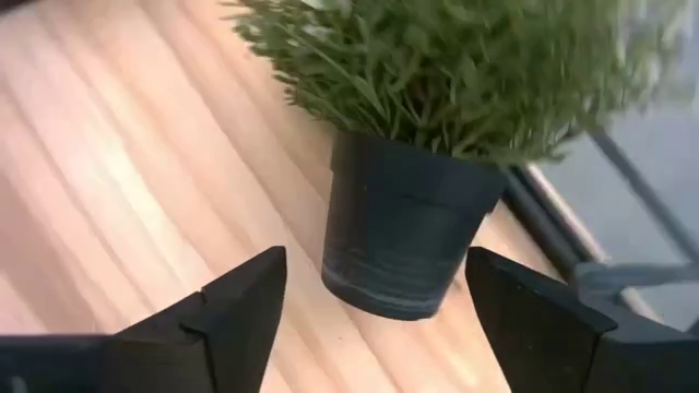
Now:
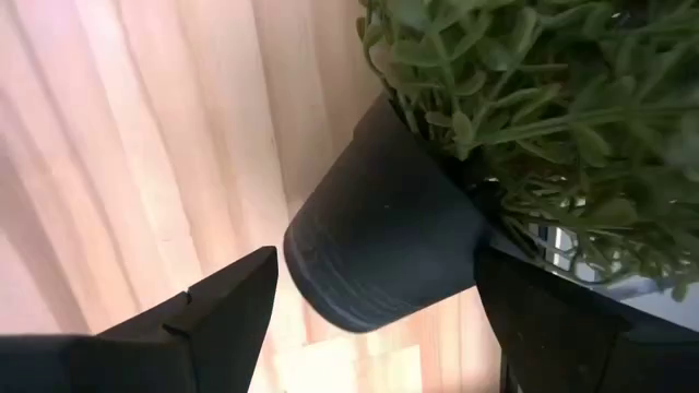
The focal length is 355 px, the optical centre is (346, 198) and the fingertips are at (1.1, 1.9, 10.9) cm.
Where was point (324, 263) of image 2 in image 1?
[352, 262]
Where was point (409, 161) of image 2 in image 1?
[373, 148]
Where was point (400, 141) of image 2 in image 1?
[360, 140]
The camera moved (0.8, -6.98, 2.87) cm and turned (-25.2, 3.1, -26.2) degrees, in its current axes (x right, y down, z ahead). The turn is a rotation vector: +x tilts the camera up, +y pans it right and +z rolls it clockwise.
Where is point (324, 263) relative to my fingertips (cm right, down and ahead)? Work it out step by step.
Same point in image 1: (352, 262)
Lens distortion: small
Corrected for the turn = (352, 262) rotated by (25.2, -3.1, 26.2) degrees = (340, 100)
Shift in y = 100 - 263 = -163 px
Pixels from centre = 100 - 198 = -98 px
Depth = (focal length * move down - pixels from centre * move ahead) / shift = (355 * (-6.98) - (-98) * 2.87) / (-163) = (-2477.9 - (-281.26)) / (-163) = -2196.64 / (-163) = 13.5 cm
Right of the camera = (x - centre x) * depth / focal length = (324 - 346) * 13.5 / 355 = -0.8 cm
Down from the camera = (y - centre y) * depth / focal length = (263 - 198) * 13.5 / 355 = 2.5 cm
Offset = (right, down, depth) - fingertips = (-0.8, 2.5, 13.5) - (1.1, 1.9, 10.9) = (-1.9, 0.6, 2.6) cm
Would closing now pinch that exact spot? no
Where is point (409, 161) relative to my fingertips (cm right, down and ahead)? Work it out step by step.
Same point in image 1: (373, 148)
Lens distortion: small
Corrected for the turn = (373, 148) rotated by (25.2, -3.1, 26.2) degrees = (419, -10)
Shift in y = -10 - 161 = -171 px
Pixels from centre = -10 - 198 = -208 px
Depth = (focal length * move down - pixels from centre * move ahead) / shift = (355 * (-6.98) - (-208) * 2.87) / (-171) = (-2477.9 - (-596.96)) / (-171) = -1880.94 / (-171) = 11.0 cm
Right of the camera = (x - centre x) * depth / focal length = (409 - 346) * 11.0 / 355 = 2.0 cm
Down from the camera = (y - centre y) * depth / focal length = (161 - 198) * 11.0 / 355 = -1.1 cm
Offset = (right, down, depth) - fingertips = (2.0, -1.1, 11.0) - (1.1, 1.9, 10.9) = (0.9, -3.0, 0.1) cm
Would closing now pinch that exact spot? no
